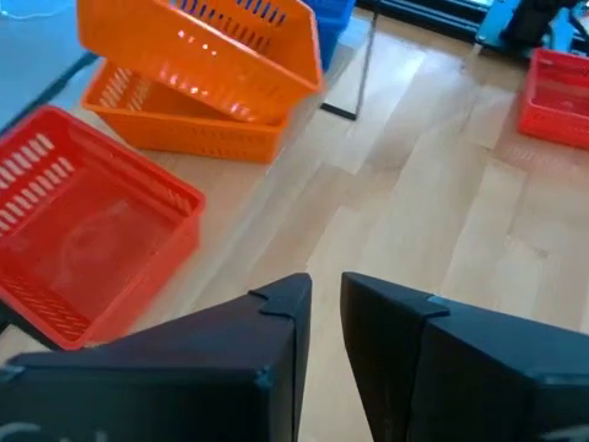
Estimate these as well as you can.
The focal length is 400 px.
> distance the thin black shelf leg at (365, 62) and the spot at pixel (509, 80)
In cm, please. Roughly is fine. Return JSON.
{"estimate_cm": 22}
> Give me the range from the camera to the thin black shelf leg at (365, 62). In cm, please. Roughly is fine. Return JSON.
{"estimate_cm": 61}
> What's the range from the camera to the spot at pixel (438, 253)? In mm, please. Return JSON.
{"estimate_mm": 454}
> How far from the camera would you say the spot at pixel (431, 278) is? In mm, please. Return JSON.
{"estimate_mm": 439}
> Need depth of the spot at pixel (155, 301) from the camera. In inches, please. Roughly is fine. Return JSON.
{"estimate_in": 11}
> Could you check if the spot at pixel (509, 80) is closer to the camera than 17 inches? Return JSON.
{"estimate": false}
